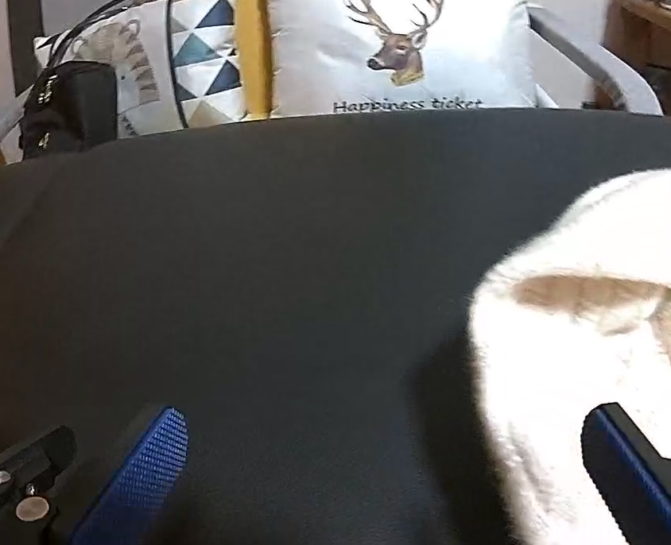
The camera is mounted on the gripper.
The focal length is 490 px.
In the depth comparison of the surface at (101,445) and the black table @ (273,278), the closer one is the surface at (101,445).
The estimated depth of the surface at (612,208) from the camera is 195 millimetres.
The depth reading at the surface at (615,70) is 616 millimetres.
